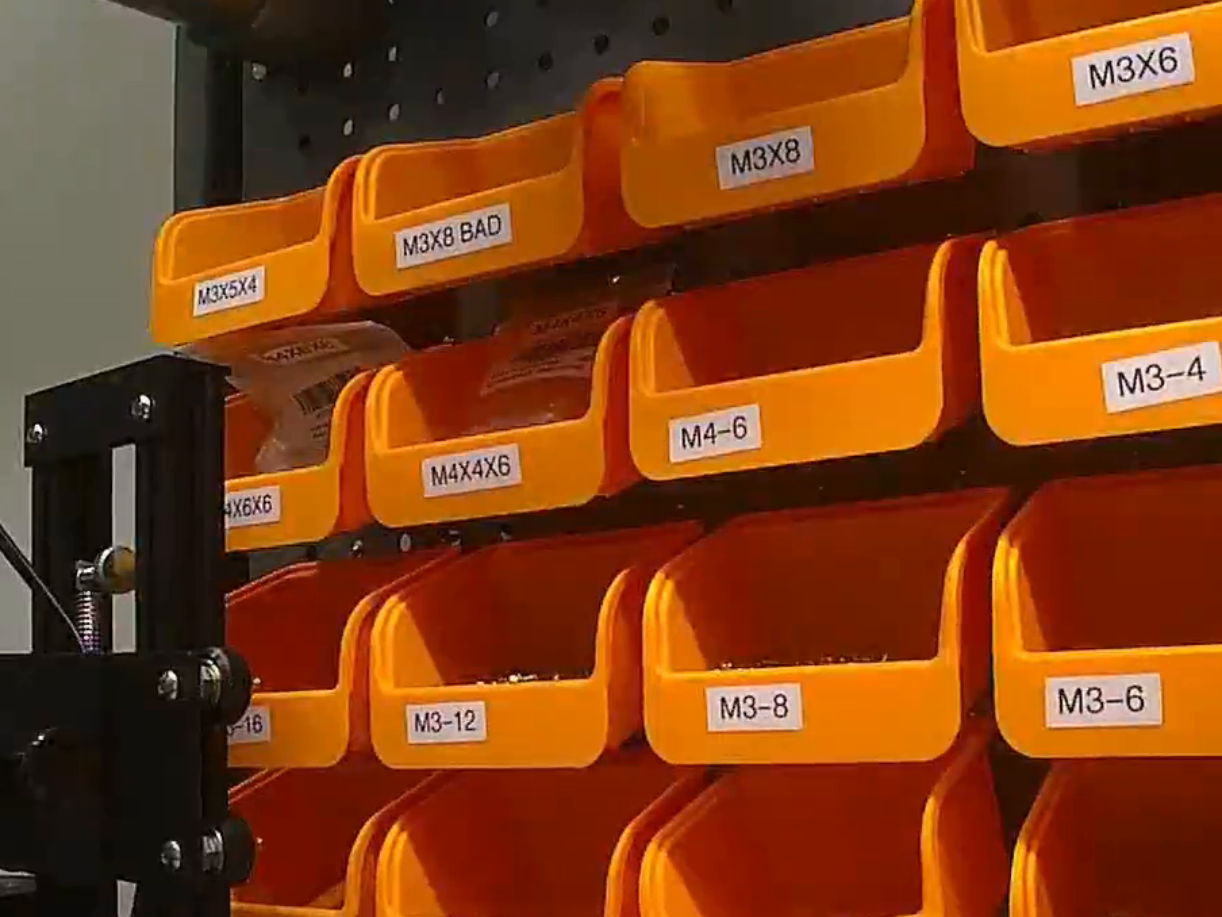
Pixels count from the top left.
Operator: Is the horizontal gap from the yellow labelled bins seen at (810,617) to the left edge bigger than half the image width?
Robot: yes
Operator: Would the yellow labelled bins seen at (810,617) sit on the left once the photo is rotated through 180 degrees?
Robot: yes
